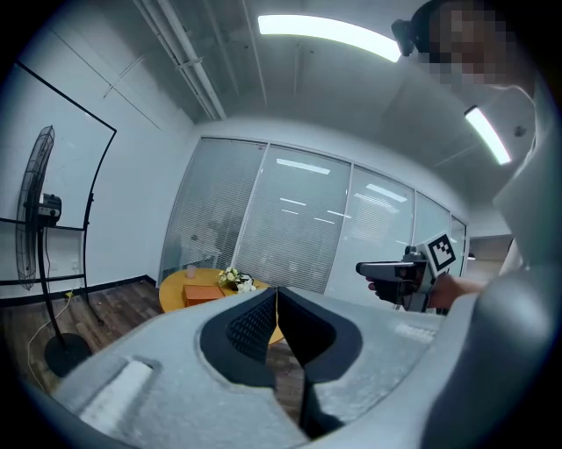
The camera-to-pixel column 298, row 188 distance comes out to 158 cm.
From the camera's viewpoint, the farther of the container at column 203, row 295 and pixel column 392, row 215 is pixel column 392, row 215.
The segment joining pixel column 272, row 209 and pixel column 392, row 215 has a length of 163 cm.
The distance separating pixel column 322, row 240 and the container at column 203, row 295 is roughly 128 cm.
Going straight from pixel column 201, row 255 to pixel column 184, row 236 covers 38 cm.
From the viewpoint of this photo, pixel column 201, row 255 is 155 cm away.
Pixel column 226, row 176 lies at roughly 165 cm from the camera.
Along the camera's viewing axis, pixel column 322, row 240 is 150 cm out.
